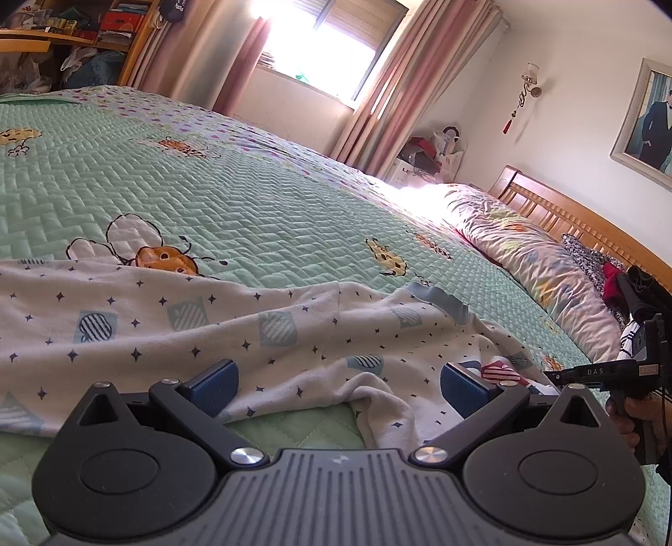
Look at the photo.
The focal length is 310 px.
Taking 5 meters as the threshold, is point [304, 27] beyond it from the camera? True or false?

False.

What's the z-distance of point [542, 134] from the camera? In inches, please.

About 63.0 inches.

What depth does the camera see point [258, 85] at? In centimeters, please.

About 180.4 centimeters.

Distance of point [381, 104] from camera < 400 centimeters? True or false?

True.

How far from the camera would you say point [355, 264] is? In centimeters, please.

About 36.9 centimeters.

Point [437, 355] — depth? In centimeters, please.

About 22.9 centimeters.

